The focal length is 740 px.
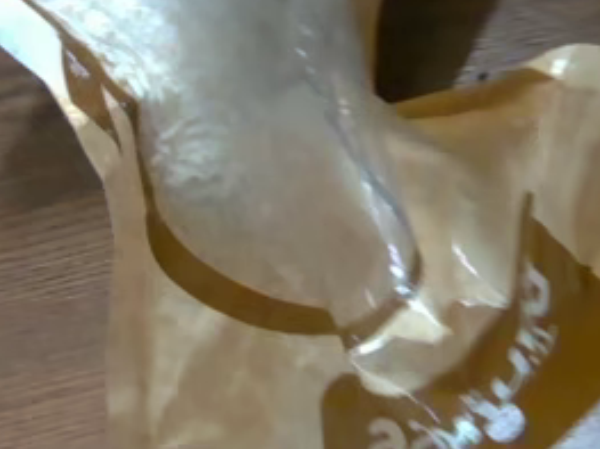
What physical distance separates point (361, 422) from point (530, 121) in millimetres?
61

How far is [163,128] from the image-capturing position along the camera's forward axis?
143 millimetres

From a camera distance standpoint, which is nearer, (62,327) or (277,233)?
(277,233)

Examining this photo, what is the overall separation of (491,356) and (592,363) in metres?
0.033

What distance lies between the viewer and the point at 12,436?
21.0 cm

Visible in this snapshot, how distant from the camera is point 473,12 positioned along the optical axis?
169mm

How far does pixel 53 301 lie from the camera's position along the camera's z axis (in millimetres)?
191

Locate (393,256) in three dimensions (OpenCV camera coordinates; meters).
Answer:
(0.014, 0.005, 0.109)

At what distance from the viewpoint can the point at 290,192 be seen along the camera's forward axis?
123mm

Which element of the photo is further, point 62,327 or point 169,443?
point 62,327

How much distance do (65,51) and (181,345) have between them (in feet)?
0.198

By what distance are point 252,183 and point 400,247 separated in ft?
0.111

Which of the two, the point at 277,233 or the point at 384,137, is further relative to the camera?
the point at 277,233

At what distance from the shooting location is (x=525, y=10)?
0.560 ft

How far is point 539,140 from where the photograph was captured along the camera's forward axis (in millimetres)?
132

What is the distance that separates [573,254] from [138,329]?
86mm

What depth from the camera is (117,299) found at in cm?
15.0

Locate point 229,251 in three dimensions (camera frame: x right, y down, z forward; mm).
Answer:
(-13, 5, 137)

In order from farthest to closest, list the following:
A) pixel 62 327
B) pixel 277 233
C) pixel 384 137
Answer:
1. pixel 62 327
2. pixel 277 233
3. pixel 384 137

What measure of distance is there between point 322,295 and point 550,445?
2.06 inches

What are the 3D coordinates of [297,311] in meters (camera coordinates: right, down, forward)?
(0.000, 0.015, 0.131)

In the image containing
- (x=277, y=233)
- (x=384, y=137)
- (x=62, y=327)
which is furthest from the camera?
(x=62, y=327)

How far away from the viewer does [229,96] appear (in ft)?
0.418
